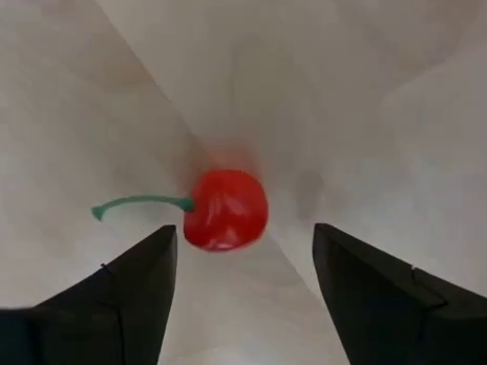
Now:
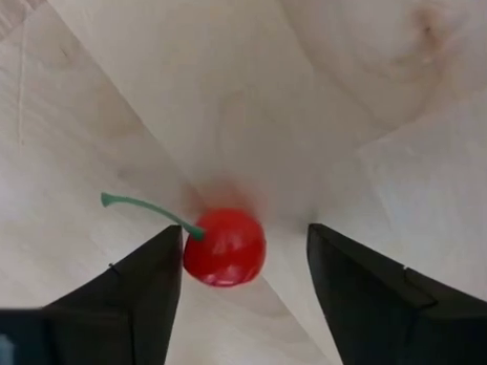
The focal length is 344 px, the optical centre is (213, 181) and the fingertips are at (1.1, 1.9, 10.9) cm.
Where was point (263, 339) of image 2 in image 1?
[268, 303]
